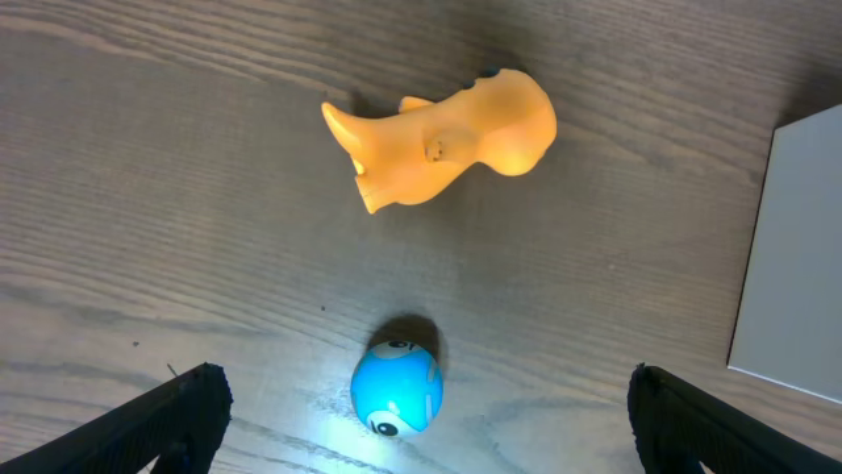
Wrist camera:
<question>Sorting by position in the frame with the lowest in the image listed first, which of the blue ball or the yellow toy comes first?</question>
<answer>the blue ball</answer>
<question>If y grows downward from the top of the photo, does the yellow toy have a smaller y than the blue ball?</question>
<answer>yes</answer>
